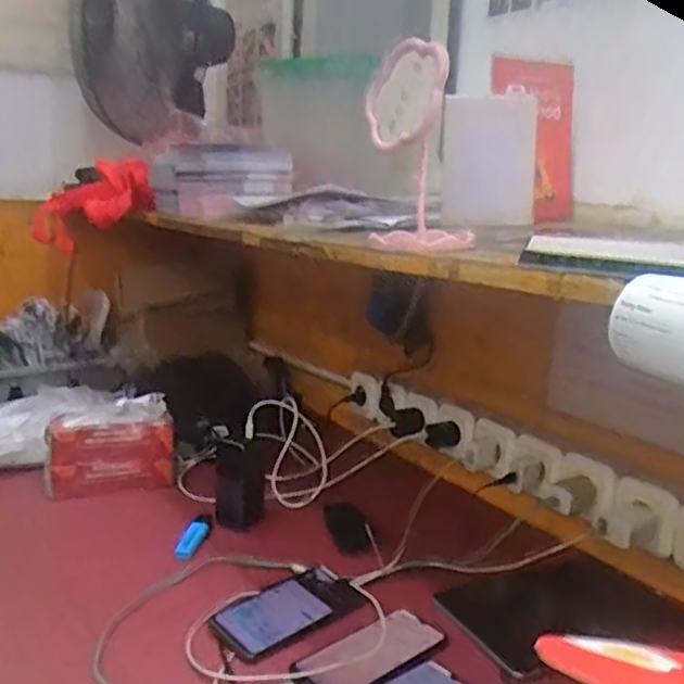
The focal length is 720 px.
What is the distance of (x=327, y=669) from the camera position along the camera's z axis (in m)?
0.706

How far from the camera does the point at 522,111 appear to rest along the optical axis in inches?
30.74

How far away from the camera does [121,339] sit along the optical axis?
1607mm

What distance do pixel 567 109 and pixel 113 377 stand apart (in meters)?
1.016

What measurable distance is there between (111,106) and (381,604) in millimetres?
1136

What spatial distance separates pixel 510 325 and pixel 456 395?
0.450 feet

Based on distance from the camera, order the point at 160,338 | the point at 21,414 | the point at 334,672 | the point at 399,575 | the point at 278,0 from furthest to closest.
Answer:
the point at 160,338
the point at 278,0
the point at 21,414
the point at 399,575
the point at 334,672

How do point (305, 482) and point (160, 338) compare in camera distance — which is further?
point (160, 338)

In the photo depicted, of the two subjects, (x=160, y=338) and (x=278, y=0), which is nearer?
(x=278, y=0)

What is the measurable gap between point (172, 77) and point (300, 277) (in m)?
0.482

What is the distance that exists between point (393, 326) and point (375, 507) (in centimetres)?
32.0

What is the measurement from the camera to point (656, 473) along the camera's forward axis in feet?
2.926

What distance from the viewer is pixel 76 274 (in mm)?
1411

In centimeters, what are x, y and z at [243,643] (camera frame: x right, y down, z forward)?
(-10.2, 31.3, 75.2)

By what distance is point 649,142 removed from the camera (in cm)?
88.8

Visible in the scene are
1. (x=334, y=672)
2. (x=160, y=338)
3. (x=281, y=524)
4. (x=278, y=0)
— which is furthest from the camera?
(x=160, y=338)

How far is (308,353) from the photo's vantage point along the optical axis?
156.7 cm

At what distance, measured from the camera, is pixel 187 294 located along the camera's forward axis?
1.575 meters

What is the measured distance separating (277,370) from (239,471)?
0.542 m

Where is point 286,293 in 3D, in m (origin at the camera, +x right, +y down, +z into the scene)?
(-0.119, -0.103, 1.545)

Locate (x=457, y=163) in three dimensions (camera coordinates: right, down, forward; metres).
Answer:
(0.128, -0.197, 0.801)

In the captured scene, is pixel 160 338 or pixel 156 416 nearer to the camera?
pixel 156 416

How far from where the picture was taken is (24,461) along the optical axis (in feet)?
3.746
